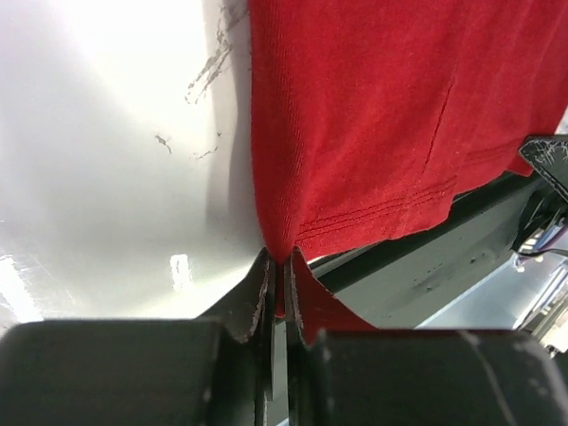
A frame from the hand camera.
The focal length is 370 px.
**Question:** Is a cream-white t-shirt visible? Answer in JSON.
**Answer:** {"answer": false}

**Question:** Report the depth value at the surface at (291, 292). I need it in inches. Answer in JSON.
**Answer:** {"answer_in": 3.9}

**Question:** What's the camera's distance to the surface at (557, 187) (inches)? Answer in JSON.
**Answer:** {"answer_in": 9.4}

